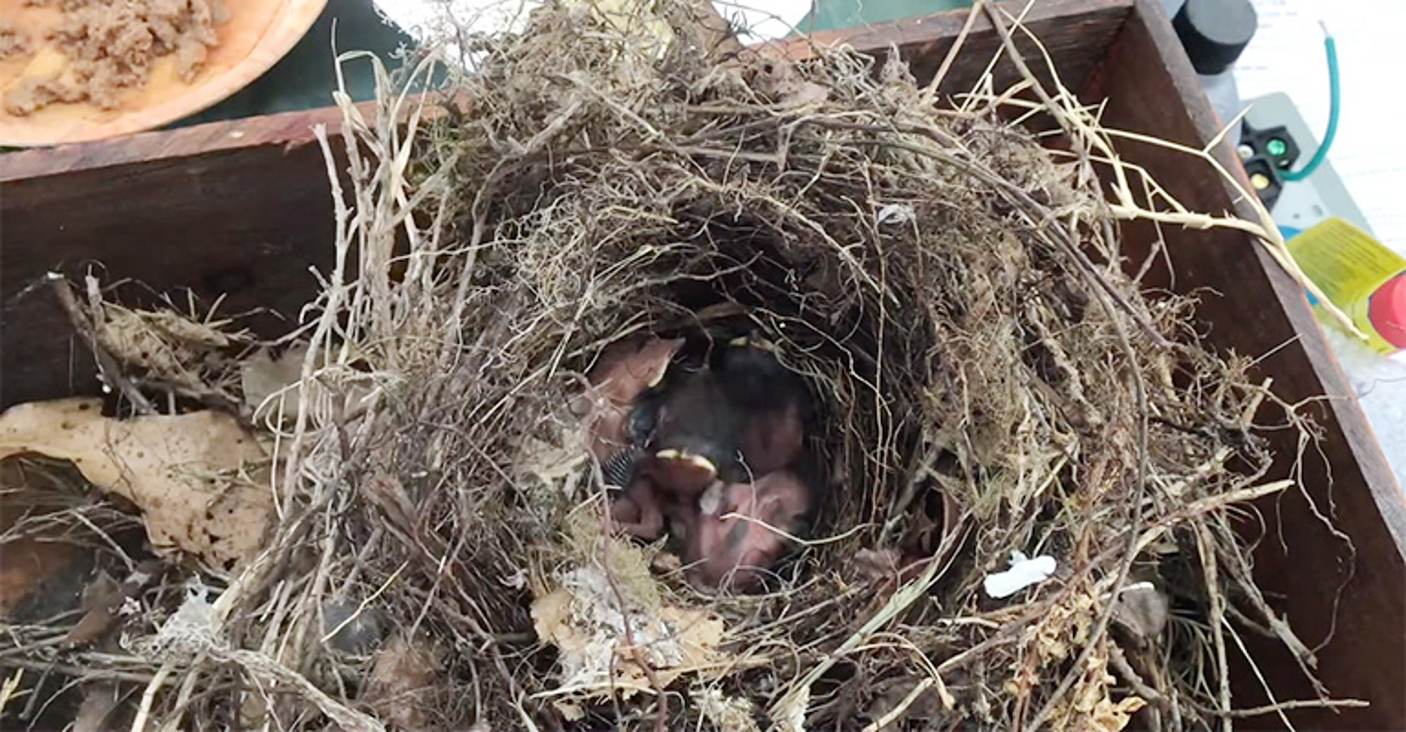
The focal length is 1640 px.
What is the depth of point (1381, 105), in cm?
58.5
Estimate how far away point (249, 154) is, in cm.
39.4
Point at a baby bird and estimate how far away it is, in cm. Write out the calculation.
Location: (625, 399)
Endpoints: (606, 478), (643, 339)
Size in the image = sqrt((643 - 606)^2 + (478 - 339)^2) = 144 px
Actual size ≈ 3.4 cm
Depth = focal length * actual size / size in the image = 1640 * 3.4 / 144 = 38.7 cm
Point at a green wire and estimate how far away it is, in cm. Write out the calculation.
Location: (1330, 114)
Endpoints: (1308, 176), (1326, 28)
Size in the image = sqrt((1326 - 1308)^2 + (176 - 28)^2) = 149 px
Actual size ≈ 4.7 cm
Depth = focal length * actual size / size in the image = 1640 * 4.7 / 149 = 51.7 cm
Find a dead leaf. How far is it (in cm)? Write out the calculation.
Location: (610, 645)
Endpoints: (533, 621), (716, 657)
Size in the image = sqrt((716 - 533)^2 + (657 - 621)^2) = 187 px
Actual size ≈ 3.8 cm
Depth = focal length * actual size / size in the image = 1640 * 3.8 / 187 = 33.3 cm
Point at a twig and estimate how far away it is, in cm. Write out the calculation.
Location: (97, 346)
Endpoints: (50, 273), (145, 414)
Size in the image = sqrt((145 - 50)^2 + (414 - 273)^2) = 170 px
Actual size ≈ 4.4 cm
Depth = focal length * actual size / size in the image = 1640 * 4.4 / 170 = 42.4 cm
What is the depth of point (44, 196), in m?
0.393
